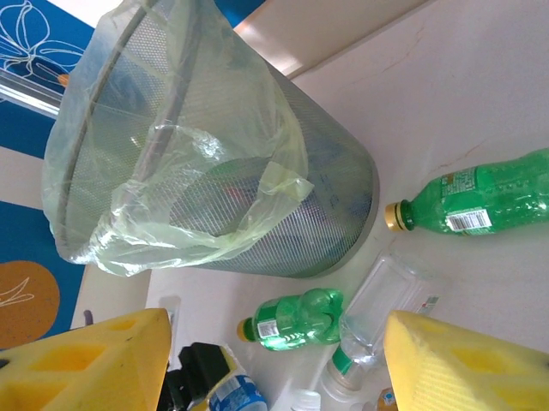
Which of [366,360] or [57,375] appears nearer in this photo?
[57,375]

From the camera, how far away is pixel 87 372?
6.1 cm

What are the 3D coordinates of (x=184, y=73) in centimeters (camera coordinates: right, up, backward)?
(-5.4, 8.1, -20.5)

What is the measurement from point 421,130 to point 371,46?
0.176m

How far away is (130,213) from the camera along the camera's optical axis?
0.668 feet

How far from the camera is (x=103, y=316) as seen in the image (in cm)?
74.4

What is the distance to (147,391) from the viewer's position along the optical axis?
0.080m

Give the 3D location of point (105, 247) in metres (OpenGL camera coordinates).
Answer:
(-0.113, -0.028, -0.227)

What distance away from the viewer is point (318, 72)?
1.821ft

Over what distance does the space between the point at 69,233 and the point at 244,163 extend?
0.636ft

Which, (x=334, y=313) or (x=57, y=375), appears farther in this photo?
(x=334, y=313)

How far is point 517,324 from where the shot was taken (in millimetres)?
278

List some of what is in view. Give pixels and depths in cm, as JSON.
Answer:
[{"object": "bin", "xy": [283, 171], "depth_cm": 27.4}]

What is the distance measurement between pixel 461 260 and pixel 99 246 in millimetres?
314

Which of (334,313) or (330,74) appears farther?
(330,74)

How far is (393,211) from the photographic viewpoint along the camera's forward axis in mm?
341

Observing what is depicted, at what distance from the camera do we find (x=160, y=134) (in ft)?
0.659

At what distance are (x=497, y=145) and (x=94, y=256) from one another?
1.213 feet
